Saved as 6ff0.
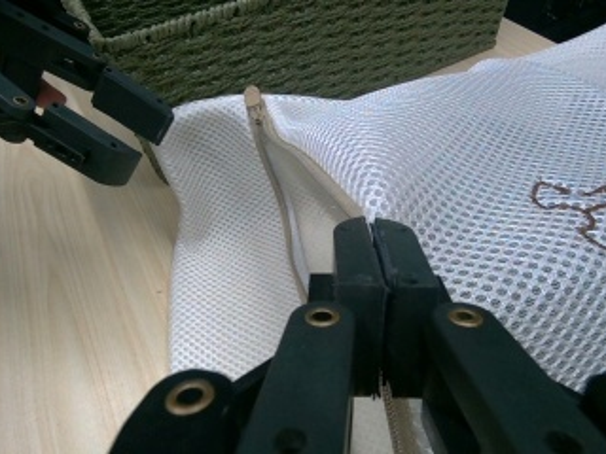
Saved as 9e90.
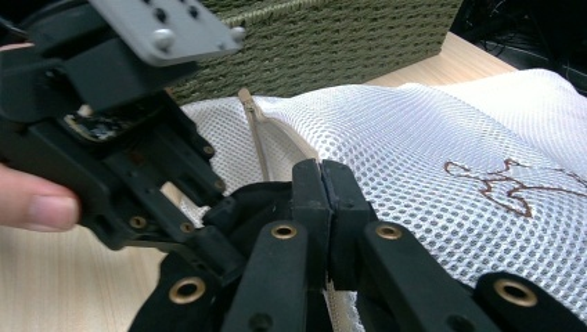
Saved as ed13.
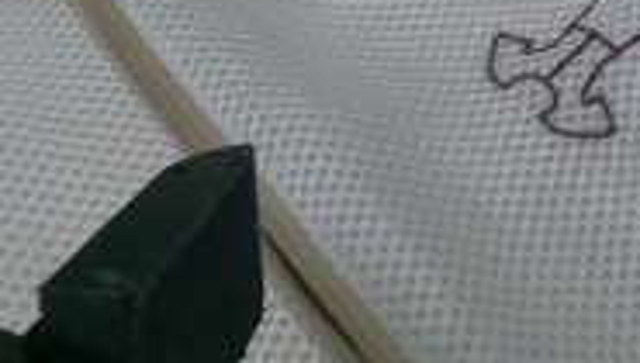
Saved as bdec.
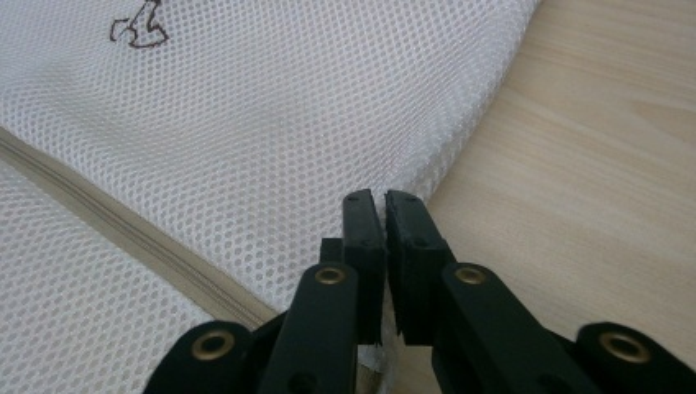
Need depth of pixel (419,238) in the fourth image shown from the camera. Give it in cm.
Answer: Roughly 7.7 centimetres
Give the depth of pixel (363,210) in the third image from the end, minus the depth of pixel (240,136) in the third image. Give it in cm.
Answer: -12.8 centimetres
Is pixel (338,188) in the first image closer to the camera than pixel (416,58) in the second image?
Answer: Yes
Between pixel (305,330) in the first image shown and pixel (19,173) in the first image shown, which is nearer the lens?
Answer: Pixel (305,330) in the first image shown
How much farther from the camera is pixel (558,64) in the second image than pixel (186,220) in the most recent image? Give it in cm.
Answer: 116.2 centimetres
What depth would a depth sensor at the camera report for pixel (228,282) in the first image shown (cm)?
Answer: Roughly 25.0 centimetres
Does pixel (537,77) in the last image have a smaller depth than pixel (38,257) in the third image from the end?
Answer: Yes
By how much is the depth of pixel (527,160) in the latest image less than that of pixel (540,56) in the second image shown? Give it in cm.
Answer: 120.0 centimetres
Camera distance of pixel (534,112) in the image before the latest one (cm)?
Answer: Roughly 19.6 centimetres
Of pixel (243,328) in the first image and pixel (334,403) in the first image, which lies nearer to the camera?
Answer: Pixel (334,403) in the first image
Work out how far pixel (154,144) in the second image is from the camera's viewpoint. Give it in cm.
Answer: Roughly 14.9 centimetres
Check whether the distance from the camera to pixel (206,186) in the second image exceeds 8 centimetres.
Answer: Yes
